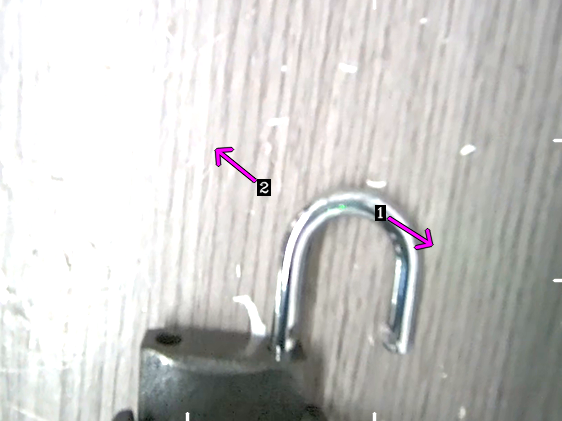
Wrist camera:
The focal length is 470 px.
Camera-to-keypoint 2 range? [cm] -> 9.2
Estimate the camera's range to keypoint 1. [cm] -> 9.5
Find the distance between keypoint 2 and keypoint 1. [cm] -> 4.4
